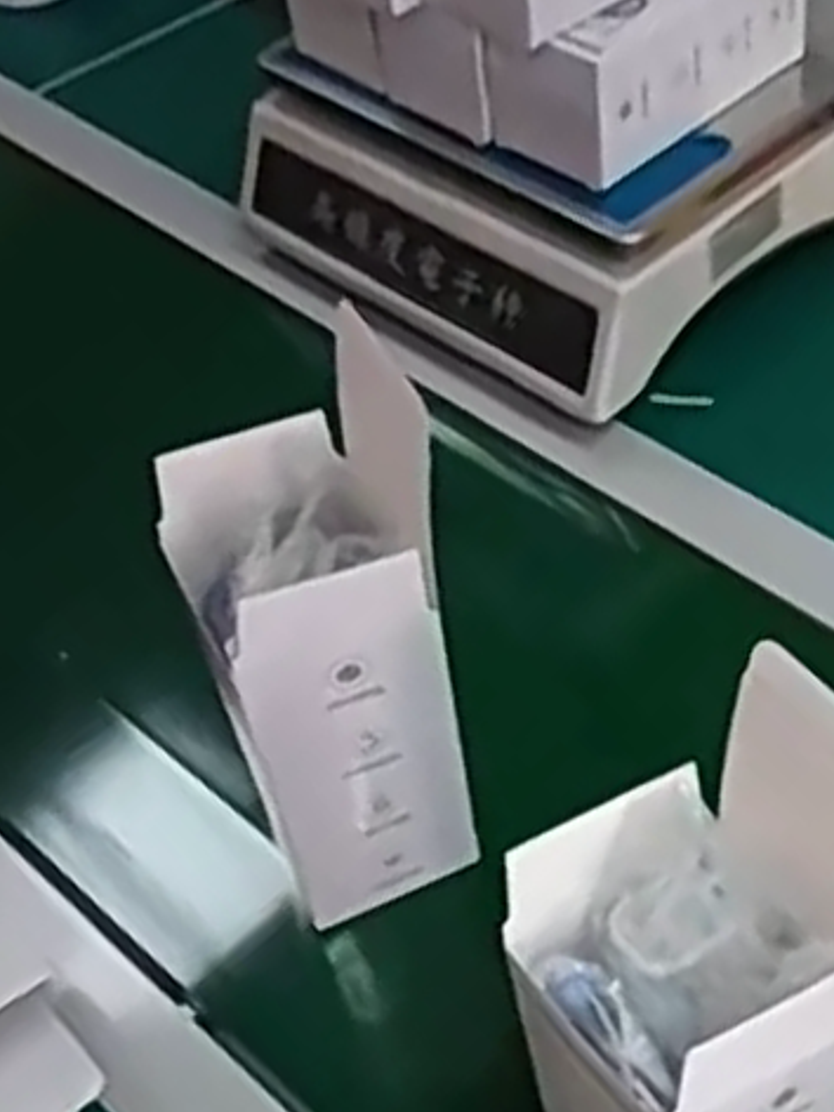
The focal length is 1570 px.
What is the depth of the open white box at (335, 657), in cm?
57.8
